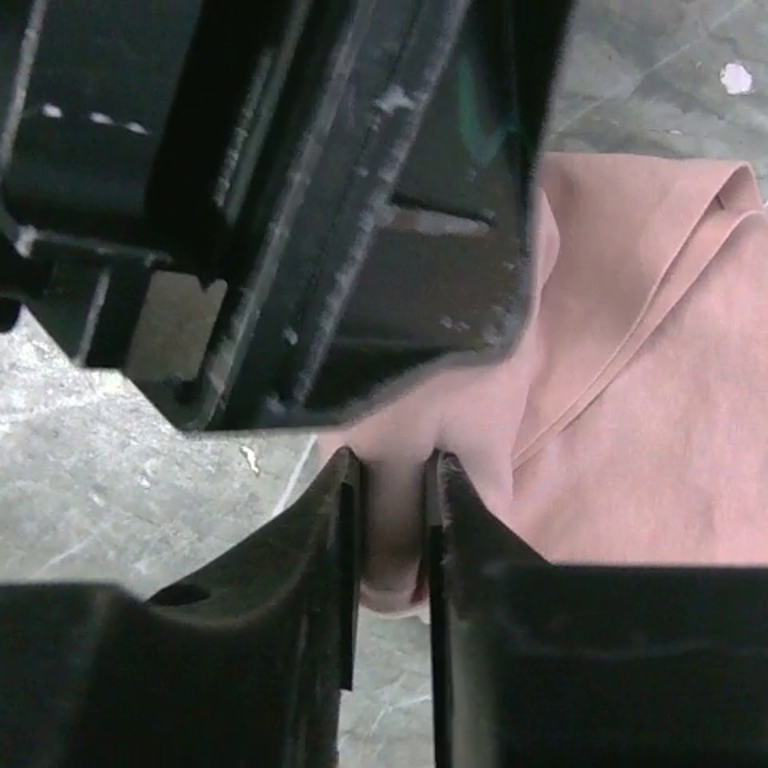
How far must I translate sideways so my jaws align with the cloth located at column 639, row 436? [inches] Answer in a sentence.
Taken left-right from the claw, the cloth located at column 639, row 436 is located 2.1 in right.

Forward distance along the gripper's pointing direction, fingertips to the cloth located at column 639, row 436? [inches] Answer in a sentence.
The cloth located at column 639, row 436 lies ahead of the gripper tips, along the gripper axis, by 0.4 in.

